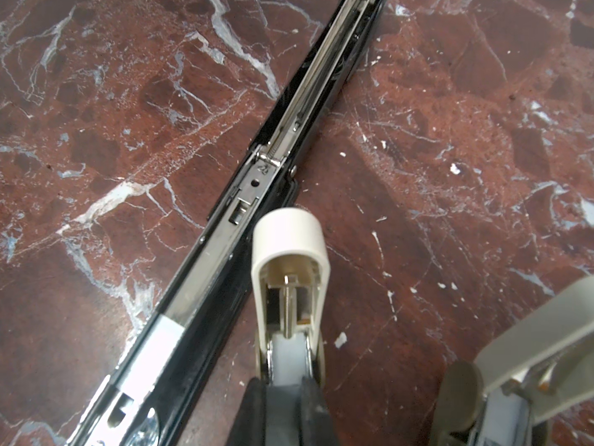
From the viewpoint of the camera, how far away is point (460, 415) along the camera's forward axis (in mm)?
114

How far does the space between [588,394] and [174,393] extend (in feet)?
0.48

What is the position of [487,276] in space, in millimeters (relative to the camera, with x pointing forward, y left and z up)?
(152, -97, -26)

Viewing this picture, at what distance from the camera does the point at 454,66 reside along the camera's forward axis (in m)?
0.20

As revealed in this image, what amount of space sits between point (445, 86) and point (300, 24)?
107 millimetres

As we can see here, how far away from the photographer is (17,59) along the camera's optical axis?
185 mm

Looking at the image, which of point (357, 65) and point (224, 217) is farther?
point (357, 65)

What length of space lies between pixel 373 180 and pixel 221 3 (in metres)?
0.17

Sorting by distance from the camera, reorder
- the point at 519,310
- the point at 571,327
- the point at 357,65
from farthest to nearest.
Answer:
the point at 357,65
the point at 519,310
the point at 571,327

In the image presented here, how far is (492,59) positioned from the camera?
20.3 centimetres

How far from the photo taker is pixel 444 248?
156 millimetres

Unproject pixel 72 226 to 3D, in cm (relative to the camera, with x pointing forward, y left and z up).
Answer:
(14.8, 12.3, -0.2)

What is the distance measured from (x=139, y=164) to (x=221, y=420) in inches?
5.31

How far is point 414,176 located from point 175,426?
0.17 metres

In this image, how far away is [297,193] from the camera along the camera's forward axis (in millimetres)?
161

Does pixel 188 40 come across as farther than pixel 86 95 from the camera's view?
Yes

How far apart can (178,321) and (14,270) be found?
0.351 ft

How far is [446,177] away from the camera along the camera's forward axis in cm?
17.0

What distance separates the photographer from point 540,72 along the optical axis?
0.20 metres

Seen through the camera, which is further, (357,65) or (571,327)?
(357,65)

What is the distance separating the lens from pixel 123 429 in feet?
0.31

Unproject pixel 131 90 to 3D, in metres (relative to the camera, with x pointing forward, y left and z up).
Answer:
(0.180, 0.109, 0.081)

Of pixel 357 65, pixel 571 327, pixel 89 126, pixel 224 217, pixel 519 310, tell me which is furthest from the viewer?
pixel 357 65
